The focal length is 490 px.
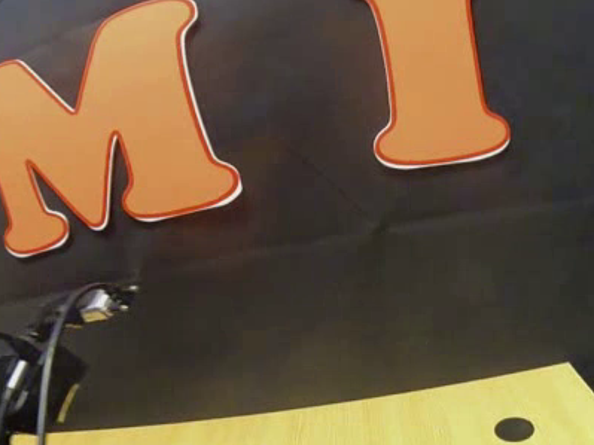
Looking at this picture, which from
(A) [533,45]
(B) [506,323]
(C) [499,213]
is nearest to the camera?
(A) [533,45]

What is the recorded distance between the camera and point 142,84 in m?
0.522

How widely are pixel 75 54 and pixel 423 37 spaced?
0.398 m

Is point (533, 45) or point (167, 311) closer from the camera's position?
point (533, 45)

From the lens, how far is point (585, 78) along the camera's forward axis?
19.29 inches

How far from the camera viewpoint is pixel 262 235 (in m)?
0.593

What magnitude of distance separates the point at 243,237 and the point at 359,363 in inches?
10.74

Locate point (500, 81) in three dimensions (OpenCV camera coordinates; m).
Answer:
(0.225, -0.199, 0.504)

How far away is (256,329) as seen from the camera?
648 millimetres

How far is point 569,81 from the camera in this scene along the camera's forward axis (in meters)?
0.494

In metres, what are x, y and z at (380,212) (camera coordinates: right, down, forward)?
(0.099, -0.016, 0.574)

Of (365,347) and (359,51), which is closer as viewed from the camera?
(359,51)

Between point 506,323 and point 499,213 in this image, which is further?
point 506,323

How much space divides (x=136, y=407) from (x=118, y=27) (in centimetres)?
65.0

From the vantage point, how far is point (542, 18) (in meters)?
0.469

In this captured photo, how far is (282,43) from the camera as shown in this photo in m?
0.504

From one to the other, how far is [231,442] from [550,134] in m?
0.662

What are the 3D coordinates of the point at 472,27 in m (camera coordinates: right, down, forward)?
(0.185, -0.263, 0.481)

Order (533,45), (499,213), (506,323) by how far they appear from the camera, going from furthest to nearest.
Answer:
(506,323) > (499,213) > (533,45)

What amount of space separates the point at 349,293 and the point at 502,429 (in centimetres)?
30.1

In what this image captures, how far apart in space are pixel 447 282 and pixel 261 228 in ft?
0.832

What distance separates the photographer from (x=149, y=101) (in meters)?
0.529

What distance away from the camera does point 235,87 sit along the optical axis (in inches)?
20.61
